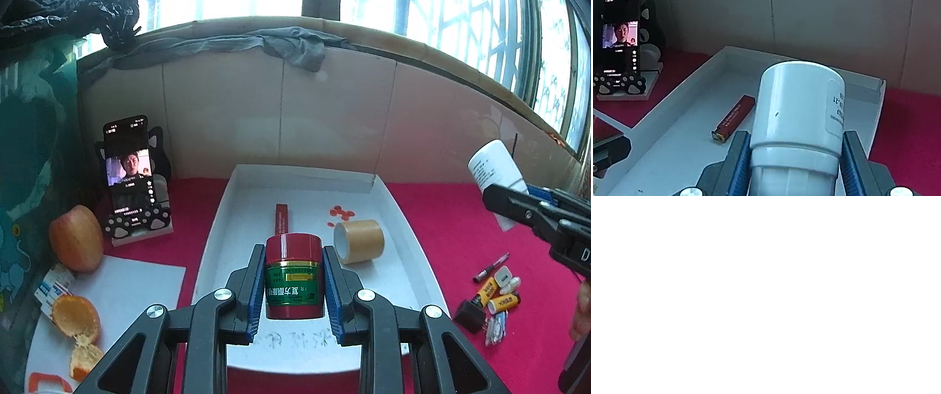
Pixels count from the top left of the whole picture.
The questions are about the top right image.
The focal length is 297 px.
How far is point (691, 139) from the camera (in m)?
0.35
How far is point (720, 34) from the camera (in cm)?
48.1
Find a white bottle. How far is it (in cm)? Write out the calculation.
Position in the image: (798, 121)
Edge pixels: (750, 134), (842, 145)
Size in pixels = sqrt((842 - 750)^2 + (145 - 134)^2) = 93 px
Real size ≈ 3.4 cm
Depth = focal length * real size / size in pixels = 297 * 3.4 / 93 = 10.9 cm
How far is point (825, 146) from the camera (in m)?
0.10
